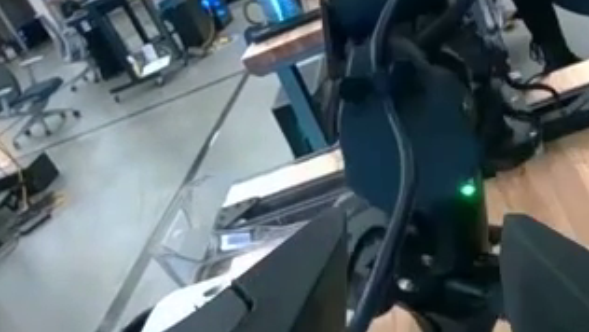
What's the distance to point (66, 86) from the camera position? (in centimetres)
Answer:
Roughly 659.7 centimetres.
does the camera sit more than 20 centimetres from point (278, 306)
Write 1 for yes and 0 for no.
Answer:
0
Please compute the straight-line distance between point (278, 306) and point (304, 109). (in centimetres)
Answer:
Roughly 201.1 centimetres.
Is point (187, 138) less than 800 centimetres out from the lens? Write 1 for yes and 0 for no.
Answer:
1
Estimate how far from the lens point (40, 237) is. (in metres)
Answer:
Roughly 4.467 metres.
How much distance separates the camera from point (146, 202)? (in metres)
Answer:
Roughly 4.121 metres.
